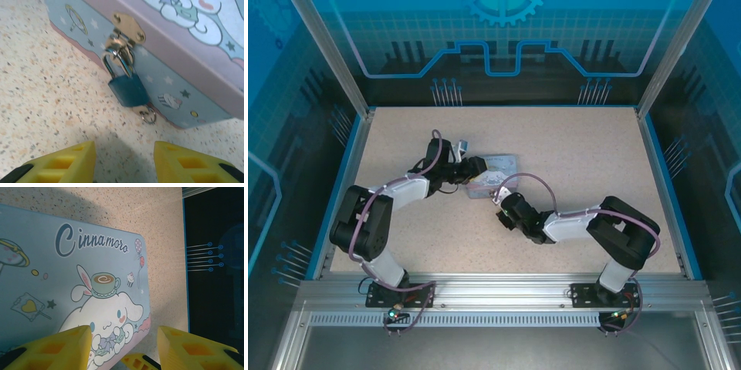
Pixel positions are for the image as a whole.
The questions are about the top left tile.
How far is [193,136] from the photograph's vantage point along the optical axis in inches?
5.37

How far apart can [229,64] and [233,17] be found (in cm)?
3.6

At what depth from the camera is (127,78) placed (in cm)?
10.8

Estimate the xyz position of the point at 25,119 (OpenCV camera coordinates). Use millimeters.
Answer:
(-72, 20, 110)

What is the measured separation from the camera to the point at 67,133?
0.372ft

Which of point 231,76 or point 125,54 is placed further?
point 125,54

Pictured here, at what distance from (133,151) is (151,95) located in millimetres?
47

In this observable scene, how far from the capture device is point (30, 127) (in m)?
0.109

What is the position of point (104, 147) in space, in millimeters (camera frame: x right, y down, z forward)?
(-14, 42, 116)

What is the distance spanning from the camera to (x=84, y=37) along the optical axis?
0.390 ft

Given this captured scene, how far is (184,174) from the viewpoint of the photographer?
5.7 cm

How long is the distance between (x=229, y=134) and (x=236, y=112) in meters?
0.088

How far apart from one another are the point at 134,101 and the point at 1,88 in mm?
103

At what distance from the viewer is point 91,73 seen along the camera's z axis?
13.6 centimetres

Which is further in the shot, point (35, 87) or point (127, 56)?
point (35, 87)

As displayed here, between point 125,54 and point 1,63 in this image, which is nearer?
point 125,54

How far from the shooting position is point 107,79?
137mm

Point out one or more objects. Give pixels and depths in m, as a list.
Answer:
- pale blue cartoon tin (179,87): 0.093 m
- padlock (127,91): 0.110 m
- key (146,113): 0.129 m
- hasp (127,26): 0.080 m
